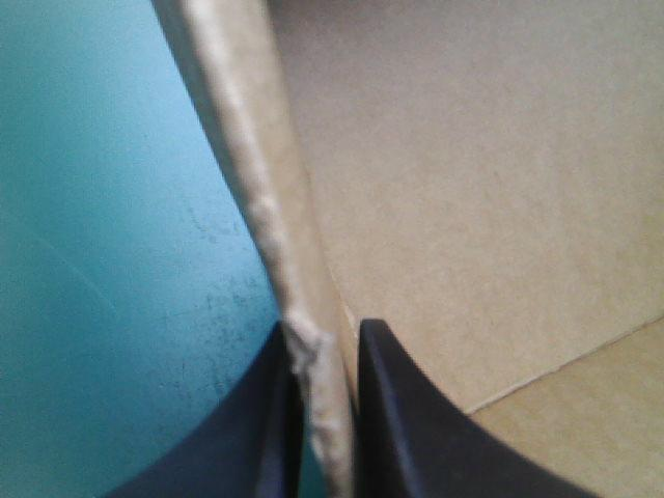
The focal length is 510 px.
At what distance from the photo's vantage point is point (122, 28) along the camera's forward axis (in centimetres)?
44.4

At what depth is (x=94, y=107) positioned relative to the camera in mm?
418

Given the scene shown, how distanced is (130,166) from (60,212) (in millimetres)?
60

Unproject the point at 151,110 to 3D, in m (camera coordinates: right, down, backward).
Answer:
(-0.144, -0.093, -0.424)

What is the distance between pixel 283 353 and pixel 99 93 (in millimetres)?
392

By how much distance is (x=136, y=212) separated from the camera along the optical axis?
0.39 m

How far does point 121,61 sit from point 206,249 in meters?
0.18

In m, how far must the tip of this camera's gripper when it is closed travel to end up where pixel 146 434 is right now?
0.28

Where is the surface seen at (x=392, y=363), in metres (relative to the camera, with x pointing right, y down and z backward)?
(0.012, 0.026, -0.094)

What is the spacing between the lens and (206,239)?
1.295 feet

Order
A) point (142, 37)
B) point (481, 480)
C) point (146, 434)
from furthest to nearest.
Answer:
point (142, 37), point (146, 434), point (481, 480)

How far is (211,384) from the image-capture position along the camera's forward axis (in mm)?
361

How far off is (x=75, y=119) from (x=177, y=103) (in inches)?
3.15

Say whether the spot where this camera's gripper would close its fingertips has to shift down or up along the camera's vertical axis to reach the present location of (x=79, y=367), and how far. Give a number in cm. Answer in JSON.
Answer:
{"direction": "down", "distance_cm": 6.7}

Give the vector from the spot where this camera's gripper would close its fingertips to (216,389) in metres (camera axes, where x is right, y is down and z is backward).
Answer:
(-0.079, 0.085, -0.240)

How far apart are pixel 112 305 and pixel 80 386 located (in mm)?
56

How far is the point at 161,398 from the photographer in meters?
0.35

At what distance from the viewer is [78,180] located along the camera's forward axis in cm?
39.6

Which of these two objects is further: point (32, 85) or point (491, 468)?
point (32, 85)

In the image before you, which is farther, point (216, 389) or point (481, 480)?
point (216, 389)

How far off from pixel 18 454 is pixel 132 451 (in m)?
0.07

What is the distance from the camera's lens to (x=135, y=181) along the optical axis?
0.40 metres

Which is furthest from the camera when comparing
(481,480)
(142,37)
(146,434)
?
(142,37)

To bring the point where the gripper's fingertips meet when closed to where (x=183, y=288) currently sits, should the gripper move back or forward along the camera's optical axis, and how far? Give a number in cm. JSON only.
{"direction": "forward", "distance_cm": 26.0}

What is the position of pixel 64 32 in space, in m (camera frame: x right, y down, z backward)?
(-0.220, -0.160, -0.434)

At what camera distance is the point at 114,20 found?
1.460ft

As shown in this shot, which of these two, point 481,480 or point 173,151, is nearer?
point 481,480
